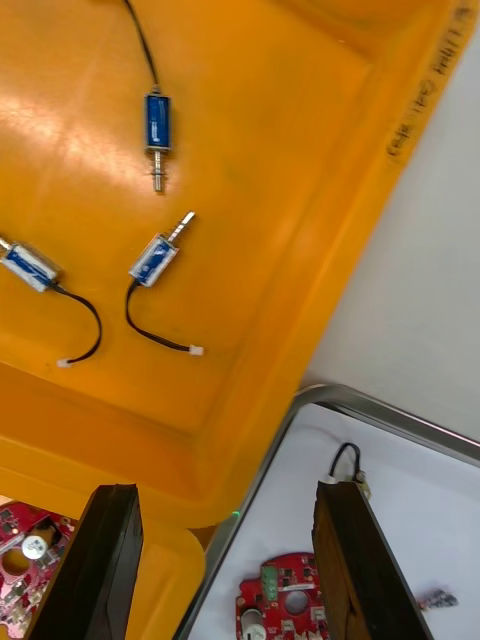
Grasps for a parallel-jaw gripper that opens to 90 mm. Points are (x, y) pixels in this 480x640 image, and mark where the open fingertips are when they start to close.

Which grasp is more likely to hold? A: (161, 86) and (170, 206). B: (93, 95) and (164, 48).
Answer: A

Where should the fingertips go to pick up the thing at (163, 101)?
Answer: [[127, 145], [188, 150]]

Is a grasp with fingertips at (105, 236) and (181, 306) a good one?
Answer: Yes

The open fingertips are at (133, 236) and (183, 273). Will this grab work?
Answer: Yes

